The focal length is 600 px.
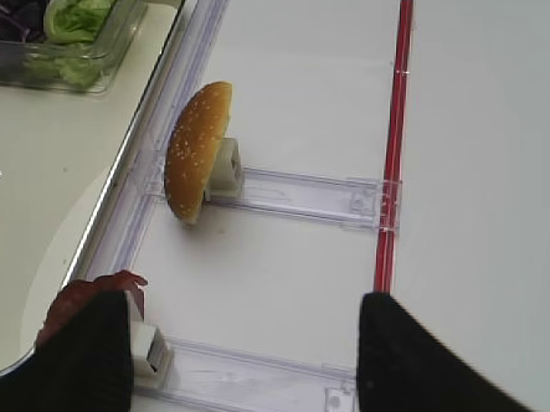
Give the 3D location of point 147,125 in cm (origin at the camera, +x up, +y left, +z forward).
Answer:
(6.1, 9.7, 45.2)

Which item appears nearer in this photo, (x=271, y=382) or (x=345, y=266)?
(x=271, y=382)

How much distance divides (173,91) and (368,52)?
0.162 meters

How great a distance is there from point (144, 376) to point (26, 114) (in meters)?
0.244

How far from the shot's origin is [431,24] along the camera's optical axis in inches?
20.21

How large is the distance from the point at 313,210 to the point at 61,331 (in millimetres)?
316

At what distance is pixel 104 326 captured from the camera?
0.101 metres

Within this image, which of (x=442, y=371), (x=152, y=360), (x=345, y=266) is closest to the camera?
(x=442, y=371)

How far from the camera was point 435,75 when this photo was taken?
1.571 ft

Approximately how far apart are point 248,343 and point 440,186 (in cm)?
16.9

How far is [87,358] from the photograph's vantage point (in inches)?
3.63

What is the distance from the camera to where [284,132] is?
17.67 inches

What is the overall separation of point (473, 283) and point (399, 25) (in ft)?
0.792

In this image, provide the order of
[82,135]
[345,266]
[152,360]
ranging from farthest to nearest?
1. [82,135]
2. [345,266]
3. [152,360]

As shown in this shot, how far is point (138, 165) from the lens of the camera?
0.428m

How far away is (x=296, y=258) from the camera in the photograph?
0.389 metres

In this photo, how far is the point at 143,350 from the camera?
0.310m

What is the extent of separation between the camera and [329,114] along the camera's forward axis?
1.501 feet

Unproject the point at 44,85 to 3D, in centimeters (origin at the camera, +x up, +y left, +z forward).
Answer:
(9.7, 18.4, 47.3)

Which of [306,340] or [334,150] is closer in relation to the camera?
[306,340]

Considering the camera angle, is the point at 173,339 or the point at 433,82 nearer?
the point at 173,339

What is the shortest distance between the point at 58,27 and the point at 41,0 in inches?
2.13

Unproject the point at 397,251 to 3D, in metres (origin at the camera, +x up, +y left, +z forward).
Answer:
(-0.028, -0.078, 0.391)
